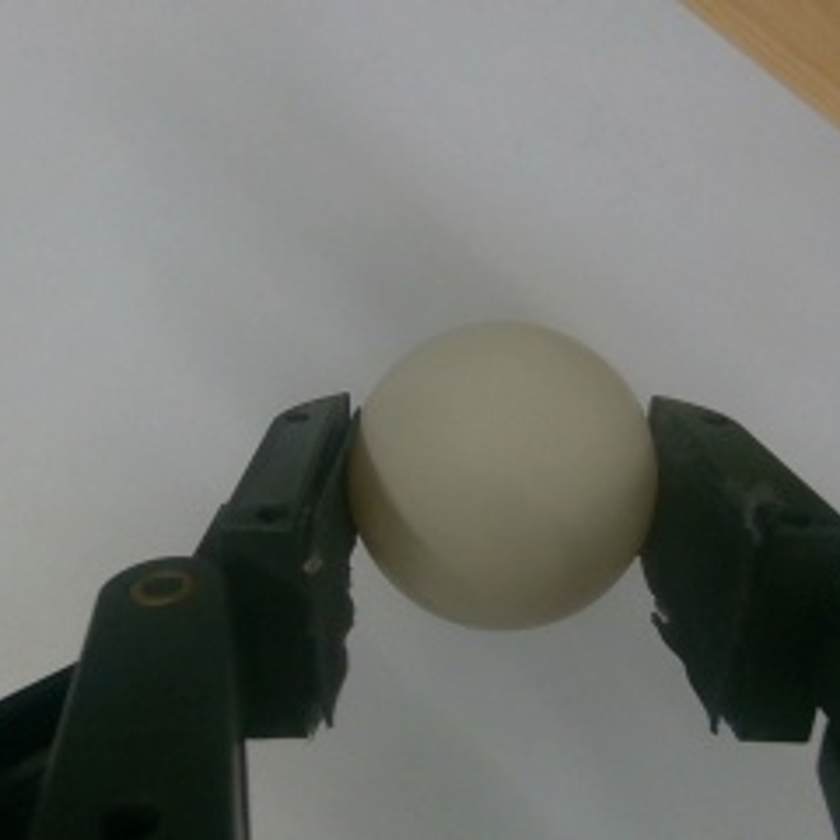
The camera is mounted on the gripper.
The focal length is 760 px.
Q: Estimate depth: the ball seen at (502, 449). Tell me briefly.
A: Maybe 0.089 meters.
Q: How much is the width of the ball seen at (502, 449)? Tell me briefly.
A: About 0.038 meters across.
